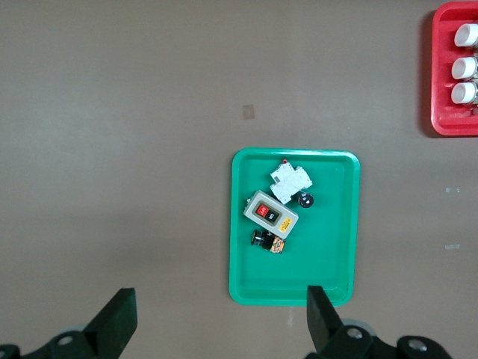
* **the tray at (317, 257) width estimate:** 26.2 centimetres
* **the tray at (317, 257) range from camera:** 63.1 centimetres
